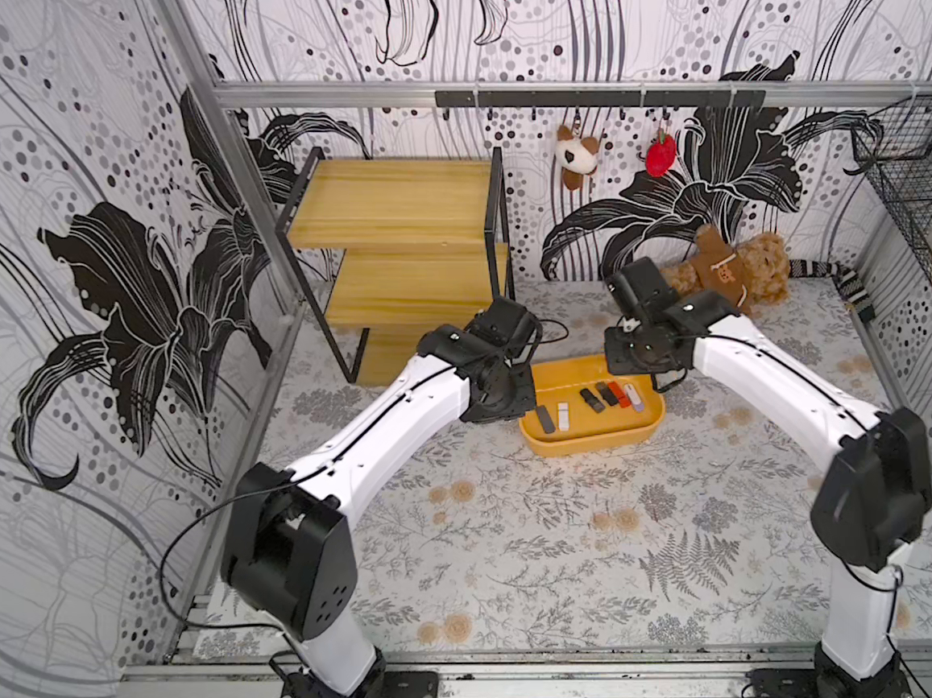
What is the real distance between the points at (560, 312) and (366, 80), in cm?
54.0
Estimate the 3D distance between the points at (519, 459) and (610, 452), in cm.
15.4
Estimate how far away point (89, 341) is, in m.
0.729
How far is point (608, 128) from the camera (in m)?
1.018
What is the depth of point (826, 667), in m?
0.668
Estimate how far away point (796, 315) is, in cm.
118.3
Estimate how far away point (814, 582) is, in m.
0.850
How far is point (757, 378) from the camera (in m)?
0.569
